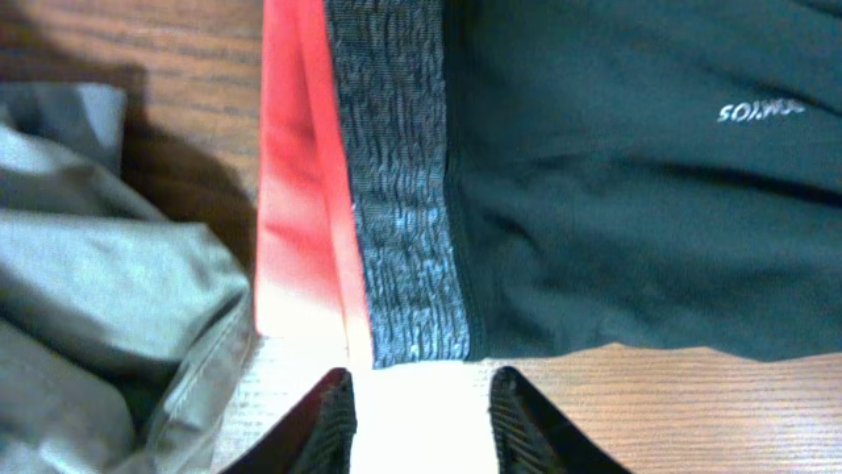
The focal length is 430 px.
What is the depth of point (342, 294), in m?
0.141
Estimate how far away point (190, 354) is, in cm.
13.4
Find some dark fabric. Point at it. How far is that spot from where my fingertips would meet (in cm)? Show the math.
Where the fingertips would meet: at (419, 388), depth: about 9.5 cm
Dark fabric: at (387, 46), depth: about 13.8 cm
Forward = object depth - fingertip depth = 13.8 - 9.5 = 4.3 cm
Right of the fingertips: about -1.1 cm
Down from the fingertips: about -9.6 cm
Straight-line distance = sqrt(forward^2 + right^2 + down^2) = sqrt(4.3^2 + (-1.1)^2 + (-9.6)^2) = 10.6 cm
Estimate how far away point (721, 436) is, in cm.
22.3
